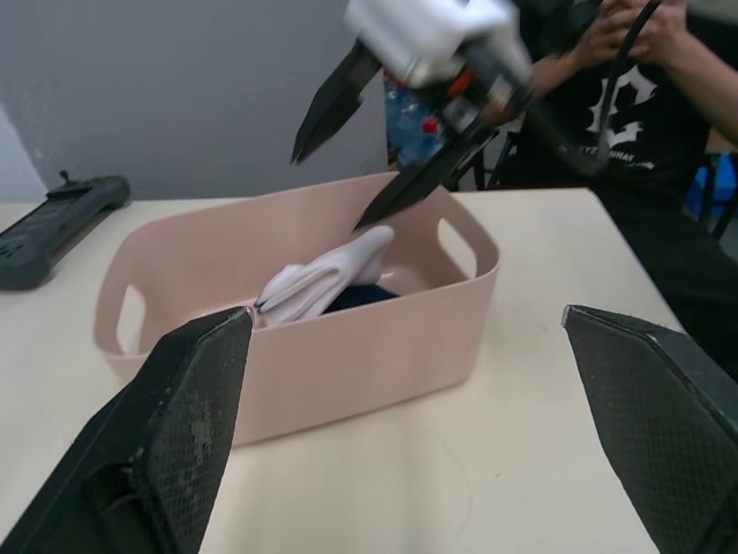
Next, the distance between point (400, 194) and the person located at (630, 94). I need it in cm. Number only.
83.5
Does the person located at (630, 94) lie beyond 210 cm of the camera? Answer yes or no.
No.
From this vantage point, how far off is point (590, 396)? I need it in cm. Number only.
9.1
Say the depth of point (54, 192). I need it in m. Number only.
0.589
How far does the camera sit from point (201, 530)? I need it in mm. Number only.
70
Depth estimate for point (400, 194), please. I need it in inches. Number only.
9.5
